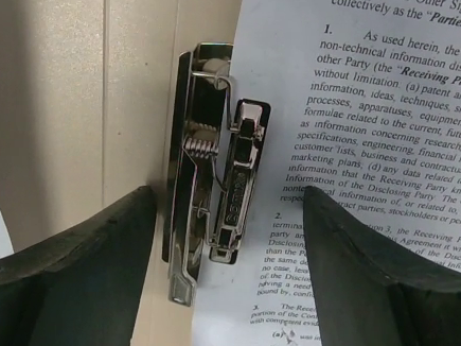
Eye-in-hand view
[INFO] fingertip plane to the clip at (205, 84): 1.4 centimetres.
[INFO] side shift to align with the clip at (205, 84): 0.6 centimetres left.
